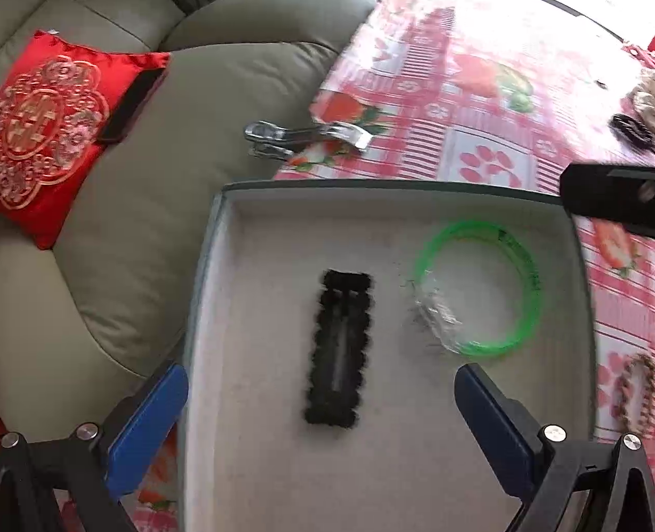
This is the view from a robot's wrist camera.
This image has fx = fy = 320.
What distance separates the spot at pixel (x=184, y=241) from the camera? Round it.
It's about 34 cm away.
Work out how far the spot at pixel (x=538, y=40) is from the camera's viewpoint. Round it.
It's roughly 27 cm from the lens.
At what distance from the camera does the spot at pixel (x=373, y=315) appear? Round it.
About 17 cm from the camera.
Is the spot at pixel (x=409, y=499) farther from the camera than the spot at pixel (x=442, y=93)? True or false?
False.
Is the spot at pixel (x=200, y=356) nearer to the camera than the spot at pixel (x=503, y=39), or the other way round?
The spot at pixel (x=200, y=356) is nearer the lens.
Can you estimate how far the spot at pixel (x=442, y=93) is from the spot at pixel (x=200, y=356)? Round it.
Close to 27 cm.
